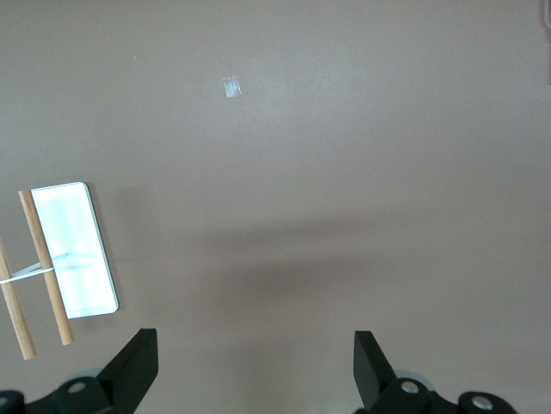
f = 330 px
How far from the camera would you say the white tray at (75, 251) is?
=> approx. 592 mm
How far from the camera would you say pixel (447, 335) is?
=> approx. 597 mm
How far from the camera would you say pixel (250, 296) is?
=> approx. 598 mm
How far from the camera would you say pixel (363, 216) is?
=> approx. 565 mm
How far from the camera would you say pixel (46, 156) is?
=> approx. 566 mm
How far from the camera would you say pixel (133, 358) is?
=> approx. 125 mm
